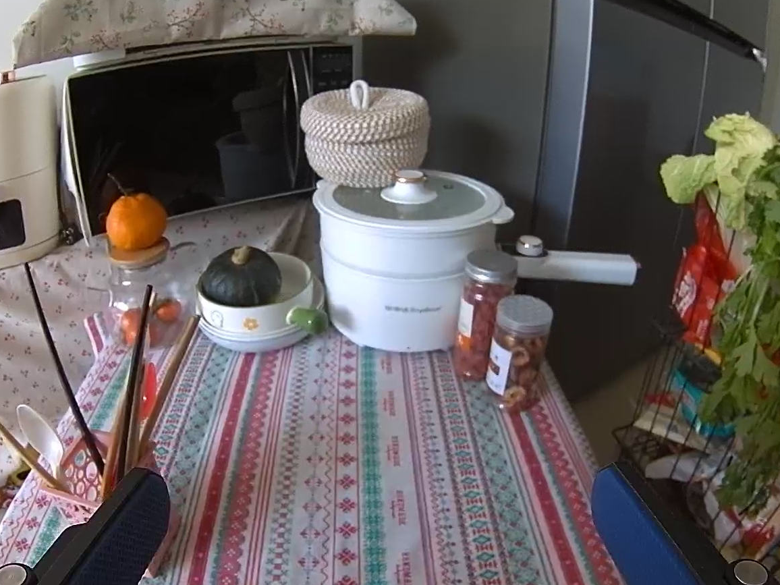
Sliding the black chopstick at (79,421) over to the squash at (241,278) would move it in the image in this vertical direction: up.
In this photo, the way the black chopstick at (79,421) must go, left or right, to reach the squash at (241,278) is right.
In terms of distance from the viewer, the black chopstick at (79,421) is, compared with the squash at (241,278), closer.
